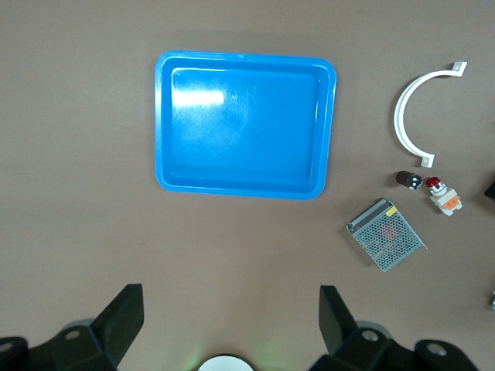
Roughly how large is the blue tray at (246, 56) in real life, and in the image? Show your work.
Actual size ≈ 33.7 cm
Edge pixels: (154, 120), (331, 130)
Apparent size = √((331 − 154)² + (130 − 120)²) = 177 px
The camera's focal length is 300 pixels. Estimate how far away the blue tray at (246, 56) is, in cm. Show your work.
Distance = focal length × actual size / apparent size = 300 × 33.7 / 177 = 57.1 cm
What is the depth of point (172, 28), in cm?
55.7
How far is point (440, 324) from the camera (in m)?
0.679
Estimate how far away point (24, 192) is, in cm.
63.7
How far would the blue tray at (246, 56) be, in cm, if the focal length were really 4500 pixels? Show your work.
Distance = focal length × actual size / apparent size = 4500 × 33.7 / 177 = 856.8 cm
